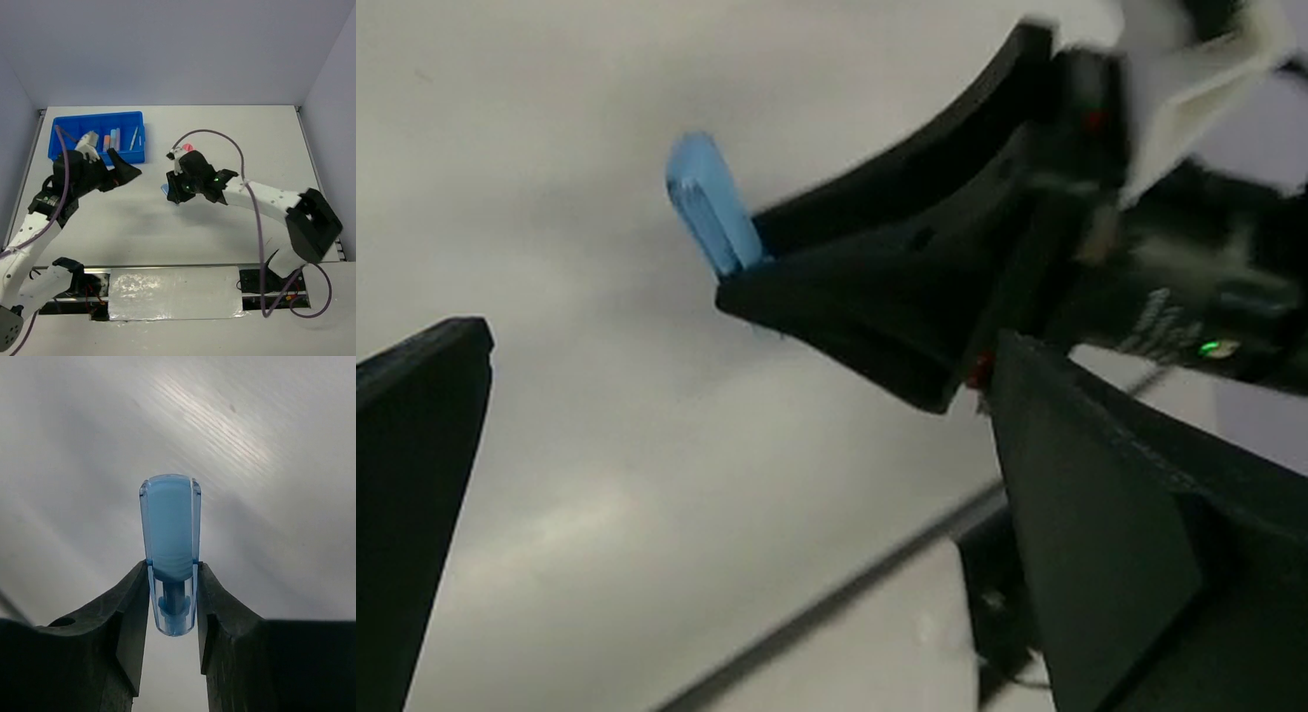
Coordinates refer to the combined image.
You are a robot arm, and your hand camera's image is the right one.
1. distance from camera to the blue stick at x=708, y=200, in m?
0.28 m.
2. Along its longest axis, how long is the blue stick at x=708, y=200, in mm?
46 mm.
